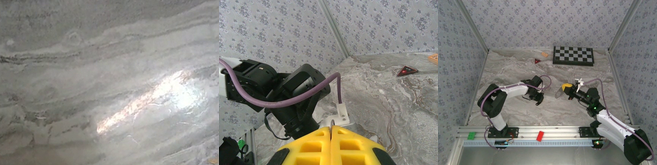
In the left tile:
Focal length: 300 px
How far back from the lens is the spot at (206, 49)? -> Around 100 millimeters.
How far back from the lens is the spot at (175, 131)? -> Around 102 millimeters.
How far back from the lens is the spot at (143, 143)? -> Around 98 millimeters.
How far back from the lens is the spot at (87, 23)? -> Around 83 millimeters.
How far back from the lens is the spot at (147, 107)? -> Around 96 millimeters.
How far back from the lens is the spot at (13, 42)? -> Around 76 millimeters.
